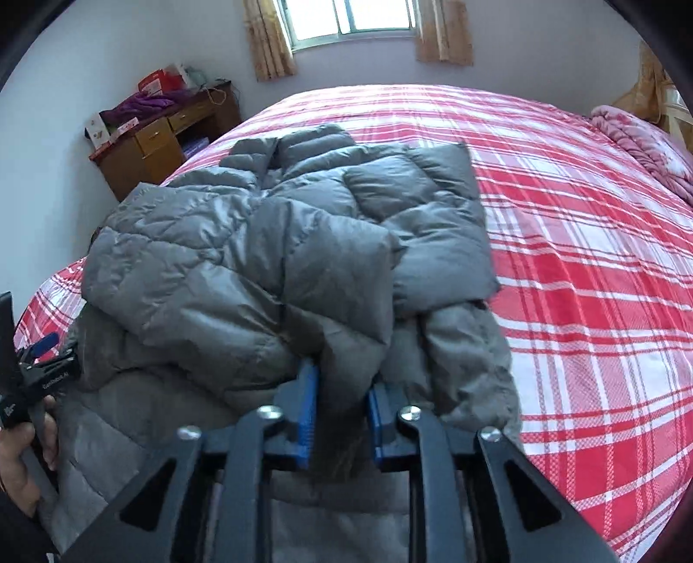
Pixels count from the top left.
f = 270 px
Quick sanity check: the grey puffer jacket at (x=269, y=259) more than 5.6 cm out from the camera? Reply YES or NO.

YES

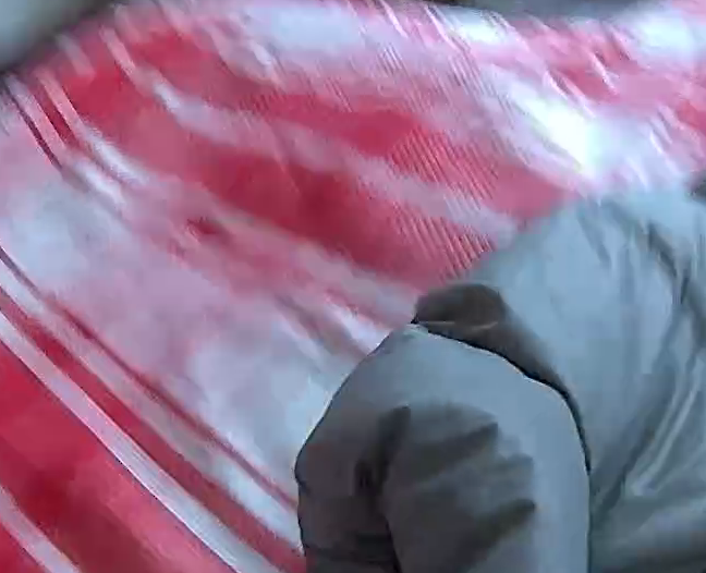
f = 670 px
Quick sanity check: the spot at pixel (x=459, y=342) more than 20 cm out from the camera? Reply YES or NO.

NO

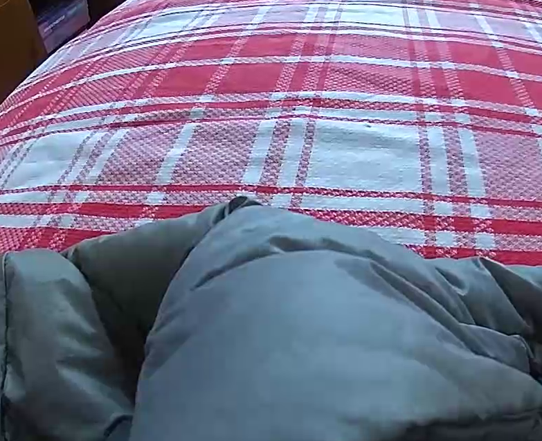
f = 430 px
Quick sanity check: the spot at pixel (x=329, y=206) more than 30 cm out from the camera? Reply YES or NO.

NO

